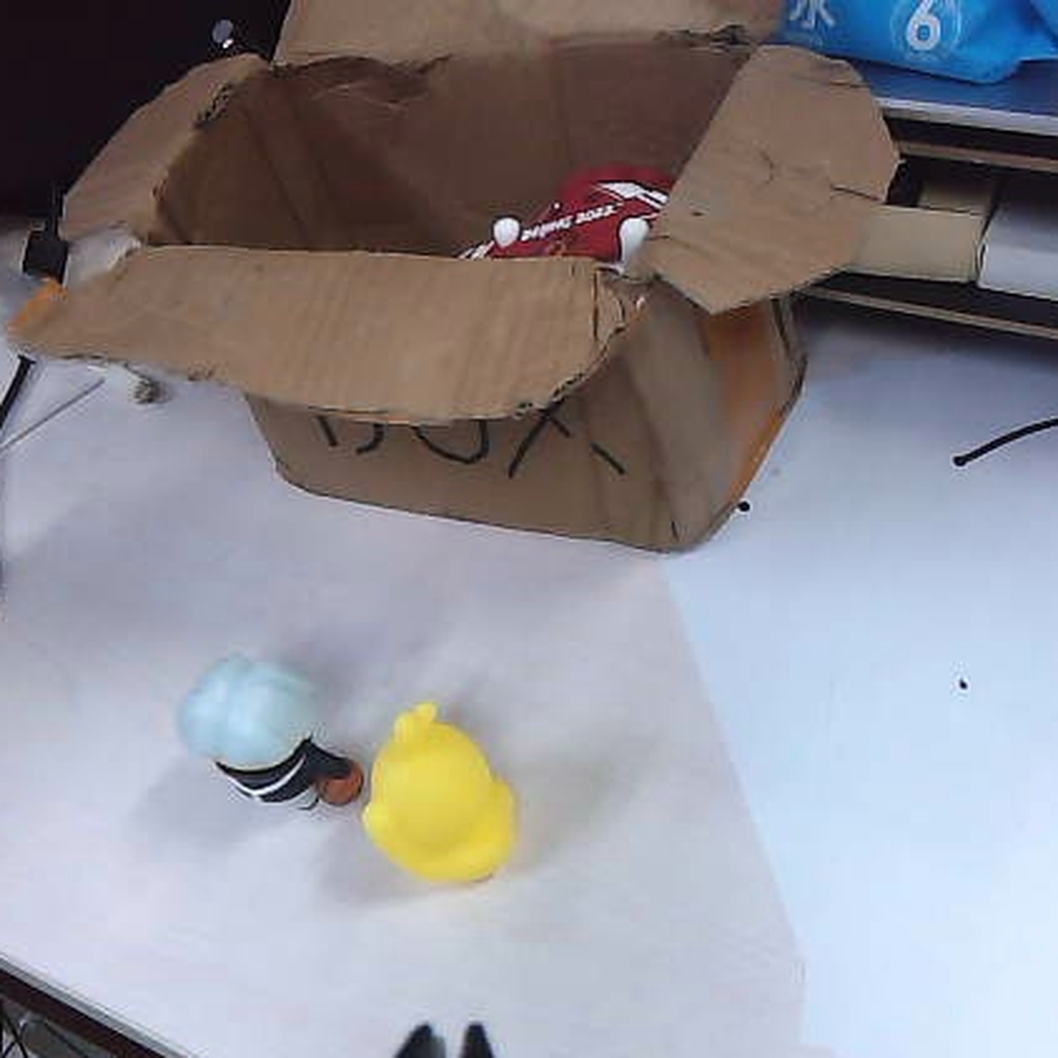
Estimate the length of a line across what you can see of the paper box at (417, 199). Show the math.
Real size ≈ 26.5 cm
Endpoints: (168, 90), (800, 366)
Size in pixels = sqrt((800 - 168)^2 + (366 - 90)^2) = 690 px
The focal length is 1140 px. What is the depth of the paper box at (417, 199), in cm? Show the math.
Distance from the camera = focal length * real size / size in pixels = 1140 * 26.5 / 690 = 43.8 cm
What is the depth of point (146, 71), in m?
0.568
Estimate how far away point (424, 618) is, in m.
0.432
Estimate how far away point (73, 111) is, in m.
0.578
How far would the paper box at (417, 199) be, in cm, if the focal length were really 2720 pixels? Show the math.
Distance from the camera = focal length * real size / size in pixels = 2720 * 26.5 / 690 = 104.5 cm
